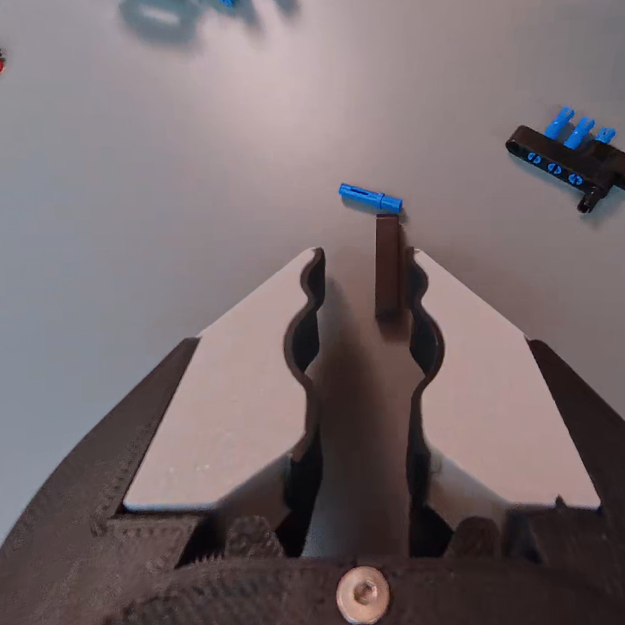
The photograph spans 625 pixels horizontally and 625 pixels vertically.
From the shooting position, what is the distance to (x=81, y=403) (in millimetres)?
168

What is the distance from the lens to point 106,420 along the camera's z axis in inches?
3.23

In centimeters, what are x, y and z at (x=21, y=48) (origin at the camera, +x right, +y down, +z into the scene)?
(-13.4, -12.6, 22.3)

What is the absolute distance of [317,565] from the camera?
0.179 feet

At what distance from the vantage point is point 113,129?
0.650ft

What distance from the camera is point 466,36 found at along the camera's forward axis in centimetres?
17.1

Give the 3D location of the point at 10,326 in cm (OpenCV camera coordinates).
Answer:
(-11.2, 0.5, 18.3)

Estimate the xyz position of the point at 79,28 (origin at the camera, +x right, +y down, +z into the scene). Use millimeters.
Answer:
(-107, -135, 219)

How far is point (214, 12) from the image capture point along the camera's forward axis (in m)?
0.203

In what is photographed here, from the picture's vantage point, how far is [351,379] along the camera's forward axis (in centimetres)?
14.8

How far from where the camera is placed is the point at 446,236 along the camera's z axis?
0.152m

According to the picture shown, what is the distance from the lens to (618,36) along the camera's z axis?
6.10 inches

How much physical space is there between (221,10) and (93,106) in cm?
7.2
